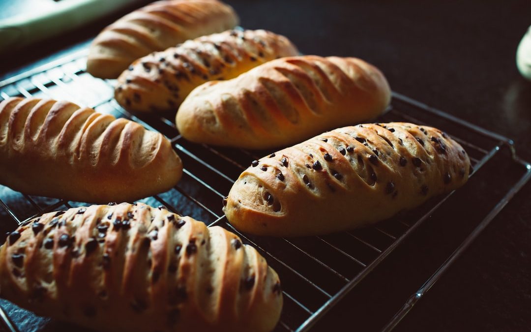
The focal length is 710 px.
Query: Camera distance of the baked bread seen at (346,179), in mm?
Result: 443 mm
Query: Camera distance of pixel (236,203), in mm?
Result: 442 mm
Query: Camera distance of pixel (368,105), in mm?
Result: 556 mm
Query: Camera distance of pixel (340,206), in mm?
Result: 439 mm
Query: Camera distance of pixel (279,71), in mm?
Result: 540 mm
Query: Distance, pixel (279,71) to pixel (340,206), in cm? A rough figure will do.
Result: 14 cm
